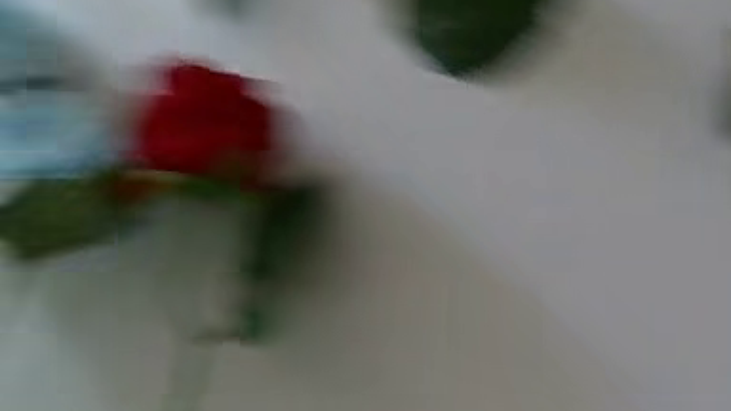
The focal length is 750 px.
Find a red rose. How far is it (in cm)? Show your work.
Location: (206, 122)
Edge pixels: (138, 111), (272, 130)
Size in pixels = √((272 − 138)² + (130 − 111)²) = 135 px
Actual size ≈ 7.0 cm
Distance from the camera = focal length × actual size / size in pixels = 750 × 7.0 / 135 = 38.9 cm
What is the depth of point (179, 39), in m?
0.491
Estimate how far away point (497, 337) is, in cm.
38.9
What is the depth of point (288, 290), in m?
0.426
